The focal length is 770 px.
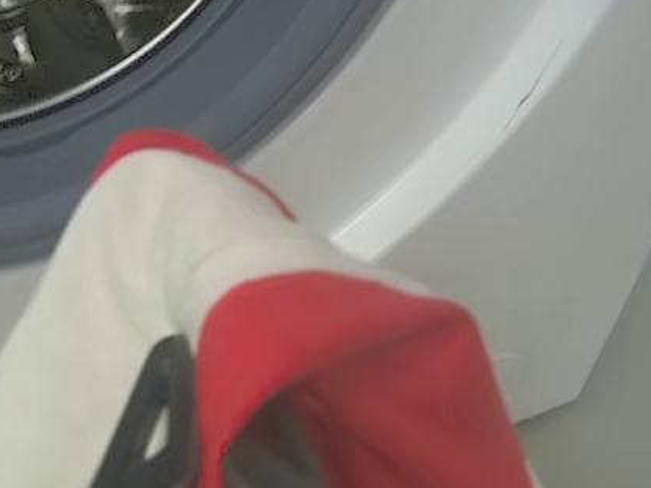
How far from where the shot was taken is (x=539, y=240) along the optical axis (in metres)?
0.395

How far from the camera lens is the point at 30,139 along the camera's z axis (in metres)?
0.326

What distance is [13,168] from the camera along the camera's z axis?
0.304 metres

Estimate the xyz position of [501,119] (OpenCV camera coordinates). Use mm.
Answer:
(70, -50, 331)

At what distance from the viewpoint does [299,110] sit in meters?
0.303

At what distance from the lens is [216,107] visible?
0.936ft

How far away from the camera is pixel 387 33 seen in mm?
298

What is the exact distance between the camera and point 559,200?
1.242ft

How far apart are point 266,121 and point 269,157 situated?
0.063ft

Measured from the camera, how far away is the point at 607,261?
1.441ft

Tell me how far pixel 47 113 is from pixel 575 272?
28.5cm

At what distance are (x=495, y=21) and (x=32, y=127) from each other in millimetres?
200

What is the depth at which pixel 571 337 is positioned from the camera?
0.489 meters

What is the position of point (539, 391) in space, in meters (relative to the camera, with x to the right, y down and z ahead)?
(0.139, 0.099, 0.524)

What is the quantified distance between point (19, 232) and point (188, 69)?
0.096 m

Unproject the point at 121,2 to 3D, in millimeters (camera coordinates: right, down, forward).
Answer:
(-156, -183, 582)
